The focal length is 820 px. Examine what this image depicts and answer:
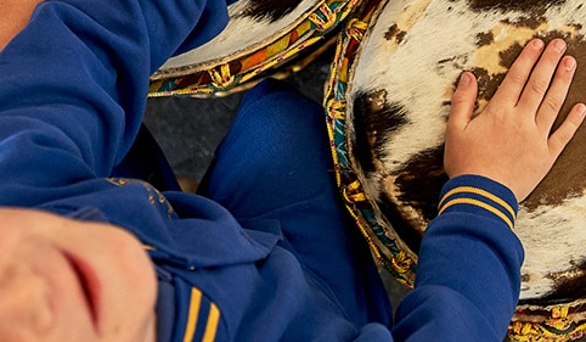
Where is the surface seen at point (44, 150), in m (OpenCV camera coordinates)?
(-0.21, -0.02, 0.71)

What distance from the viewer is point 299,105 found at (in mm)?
1060

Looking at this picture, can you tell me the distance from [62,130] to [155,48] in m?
0.12

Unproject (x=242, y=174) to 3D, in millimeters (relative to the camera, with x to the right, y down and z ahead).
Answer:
(-62, 3, 1013)

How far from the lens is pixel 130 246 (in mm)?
647

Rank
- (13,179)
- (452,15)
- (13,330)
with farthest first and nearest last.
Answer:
1. (452,15)
2. (13,179)
3. (13,330)

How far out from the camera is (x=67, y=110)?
2.45 feet

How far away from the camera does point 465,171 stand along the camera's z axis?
868mm

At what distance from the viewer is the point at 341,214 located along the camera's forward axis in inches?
39.4

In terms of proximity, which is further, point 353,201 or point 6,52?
point 353,201

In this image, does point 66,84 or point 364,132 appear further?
point 364,132

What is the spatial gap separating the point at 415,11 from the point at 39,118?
42 centimetres

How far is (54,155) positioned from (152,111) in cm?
77

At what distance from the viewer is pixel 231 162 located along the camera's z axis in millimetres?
1042

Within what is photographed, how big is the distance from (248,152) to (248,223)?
0.11 m

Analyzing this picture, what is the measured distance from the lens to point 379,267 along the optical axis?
136 cm

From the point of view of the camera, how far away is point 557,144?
88cm

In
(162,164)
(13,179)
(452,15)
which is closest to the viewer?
(13,179)

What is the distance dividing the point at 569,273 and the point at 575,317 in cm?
6

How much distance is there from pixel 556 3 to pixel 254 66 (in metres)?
0.34

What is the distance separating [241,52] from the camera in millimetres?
930

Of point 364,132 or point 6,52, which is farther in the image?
point 364,132

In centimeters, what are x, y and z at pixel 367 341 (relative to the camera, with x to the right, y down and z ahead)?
(7, 15, 77)
